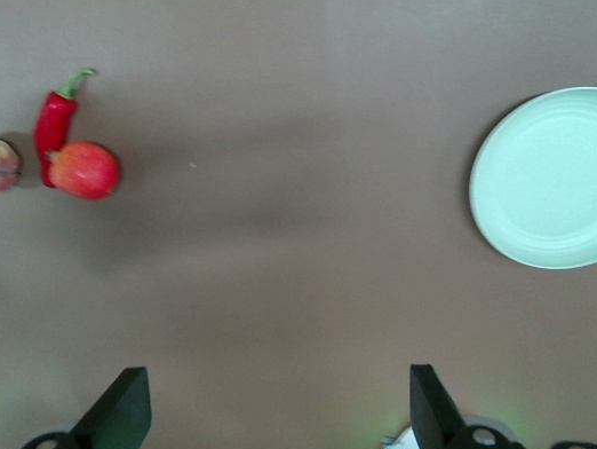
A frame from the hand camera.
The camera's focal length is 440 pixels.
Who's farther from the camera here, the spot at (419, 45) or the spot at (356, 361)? the spot at (356, 361)
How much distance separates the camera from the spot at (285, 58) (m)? 0.53 meters
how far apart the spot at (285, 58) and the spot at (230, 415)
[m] 0.57 meters
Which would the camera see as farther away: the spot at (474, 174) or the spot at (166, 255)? the spot at (166, 255)
